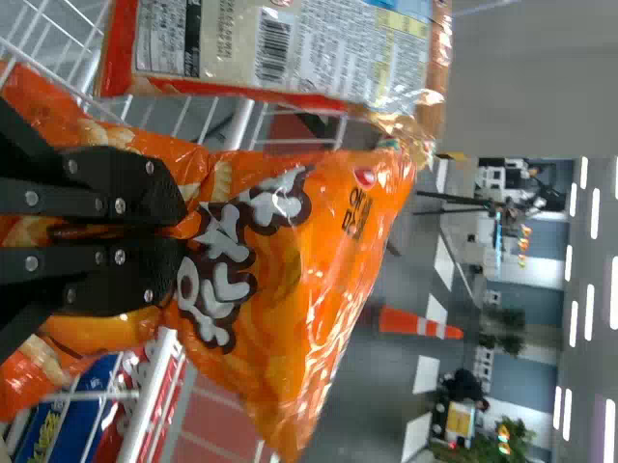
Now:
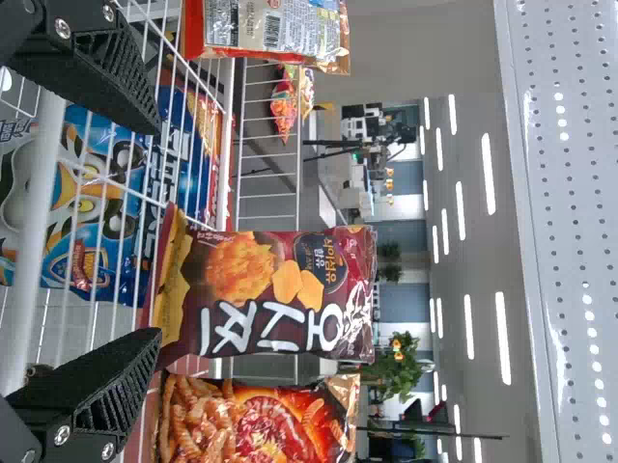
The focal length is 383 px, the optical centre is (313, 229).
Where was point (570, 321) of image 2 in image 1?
out of view
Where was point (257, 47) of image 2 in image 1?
[242, 81]
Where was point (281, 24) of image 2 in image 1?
[292, 38]
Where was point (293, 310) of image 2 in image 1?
out of view
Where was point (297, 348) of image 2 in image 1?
out of view
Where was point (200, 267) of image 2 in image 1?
out of view
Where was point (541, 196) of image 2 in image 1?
out of view
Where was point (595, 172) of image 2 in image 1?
out of view
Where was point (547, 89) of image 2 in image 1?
out of view
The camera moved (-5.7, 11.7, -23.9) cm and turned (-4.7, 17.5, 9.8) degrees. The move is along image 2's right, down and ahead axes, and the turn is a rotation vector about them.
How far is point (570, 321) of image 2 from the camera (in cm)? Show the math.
Same point in image 1: out of view, so can't triangulate
Depth by eye ~ 35.1 cm
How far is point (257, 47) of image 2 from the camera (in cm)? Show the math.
Same point in image 1: (242, 81)
Lens distortion: small
With the camera's turn undone = (242, 81) rotated by (4.7, -17.5, -9.8) degrees = (71, 50)
Shift in x = 71 - 257 = -186 px
Pixels from centre = 71 - 313 = -242 px
Depth = (focal length * move right - pixels from centre * move ahead) / shift = (383 * (-5.7) - (-242) * (-23.9)) / (-186) = (-2183.1 - 5783.8) / (-186) = -7966.9 / (-186) = 42.8 cm
